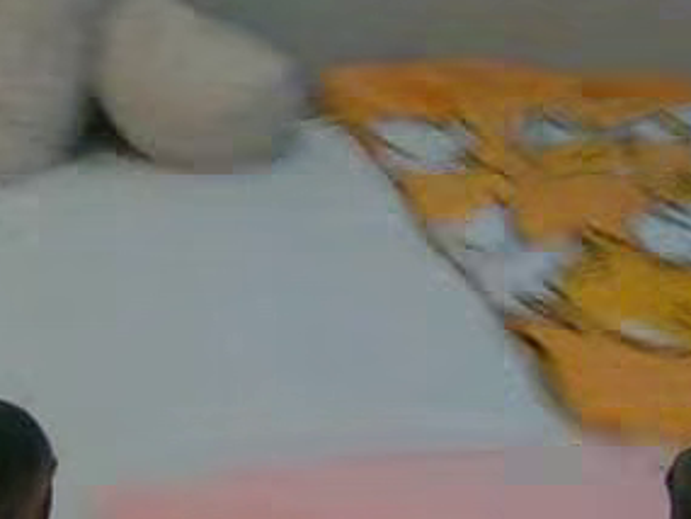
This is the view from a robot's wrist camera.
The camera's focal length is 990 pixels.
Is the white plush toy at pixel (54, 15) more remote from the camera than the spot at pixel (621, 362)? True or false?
true
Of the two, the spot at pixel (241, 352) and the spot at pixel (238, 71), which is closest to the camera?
the spot at pixel (241, 352)
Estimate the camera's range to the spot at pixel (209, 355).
595 millimetres
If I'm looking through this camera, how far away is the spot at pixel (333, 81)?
1113 millimetres
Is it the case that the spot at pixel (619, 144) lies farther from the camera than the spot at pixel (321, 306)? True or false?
true
